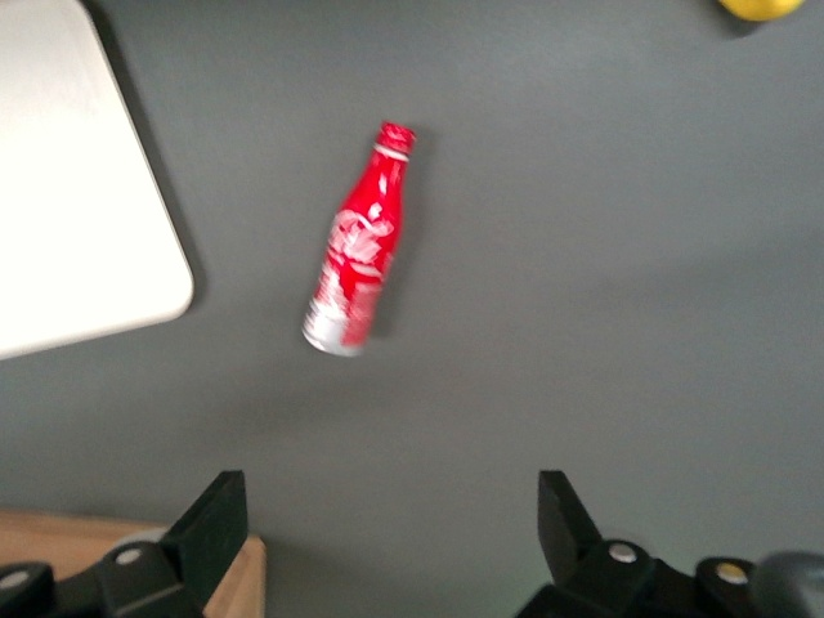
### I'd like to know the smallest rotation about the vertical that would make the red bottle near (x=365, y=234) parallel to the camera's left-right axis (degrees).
72°.

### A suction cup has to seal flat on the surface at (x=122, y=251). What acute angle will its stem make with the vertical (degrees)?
1°.

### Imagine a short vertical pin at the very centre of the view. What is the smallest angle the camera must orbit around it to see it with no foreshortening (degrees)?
72°.

